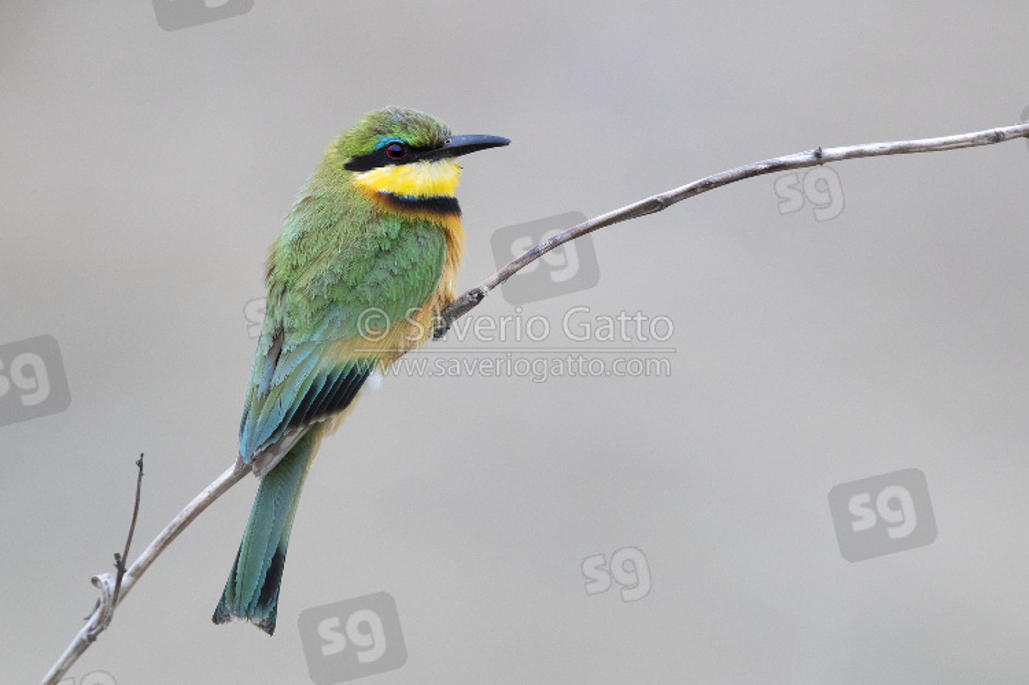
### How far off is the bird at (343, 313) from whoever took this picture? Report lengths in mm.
409mm.

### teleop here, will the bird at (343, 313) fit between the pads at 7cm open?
yes

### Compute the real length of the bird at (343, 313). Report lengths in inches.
Maybe 5.8in.

